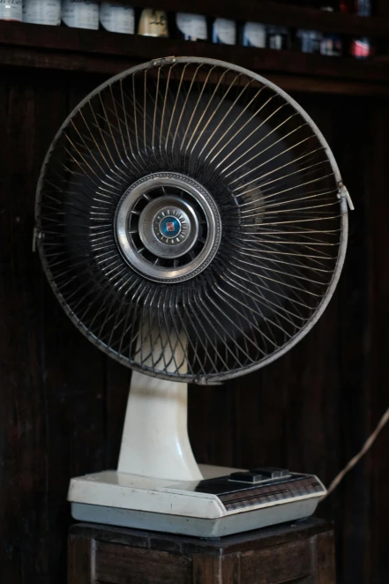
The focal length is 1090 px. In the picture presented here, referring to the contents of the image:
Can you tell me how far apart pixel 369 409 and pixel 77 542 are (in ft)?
2.94

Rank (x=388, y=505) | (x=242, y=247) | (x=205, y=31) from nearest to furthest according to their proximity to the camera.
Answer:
(x=242, y=247), (x=205, y=31), (x=388, y=505)

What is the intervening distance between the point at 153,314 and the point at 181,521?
333 millimetres

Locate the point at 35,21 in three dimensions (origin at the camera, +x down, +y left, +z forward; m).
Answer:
(-0.46, 0.27, 1.87)

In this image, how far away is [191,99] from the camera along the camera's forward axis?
1806 mm

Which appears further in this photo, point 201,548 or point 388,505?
point 388,505

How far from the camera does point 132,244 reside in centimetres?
174

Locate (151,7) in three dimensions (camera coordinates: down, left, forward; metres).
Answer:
(-0.52, 0.08, 1.98)

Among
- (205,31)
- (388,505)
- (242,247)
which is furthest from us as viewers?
(388,505)

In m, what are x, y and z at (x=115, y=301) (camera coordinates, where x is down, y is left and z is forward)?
(0.02, 0.13, 1.79)

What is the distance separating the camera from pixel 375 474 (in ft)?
8.29

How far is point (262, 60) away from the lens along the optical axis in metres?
2.16

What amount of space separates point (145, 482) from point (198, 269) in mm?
371

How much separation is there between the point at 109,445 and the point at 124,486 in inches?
12.1

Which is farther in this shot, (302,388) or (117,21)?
(302,388)

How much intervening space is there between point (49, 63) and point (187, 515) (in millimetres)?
796

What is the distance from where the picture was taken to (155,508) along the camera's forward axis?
1.76m

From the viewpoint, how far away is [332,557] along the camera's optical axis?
189 centimetres

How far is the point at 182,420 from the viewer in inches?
73.3

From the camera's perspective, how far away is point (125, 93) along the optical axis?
205 cm

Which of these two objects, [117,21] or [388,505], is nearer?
[117,21]

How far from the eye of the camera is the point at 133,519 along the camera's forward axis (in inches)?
70.5

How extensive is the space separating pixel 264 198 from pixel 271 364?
0.69 m
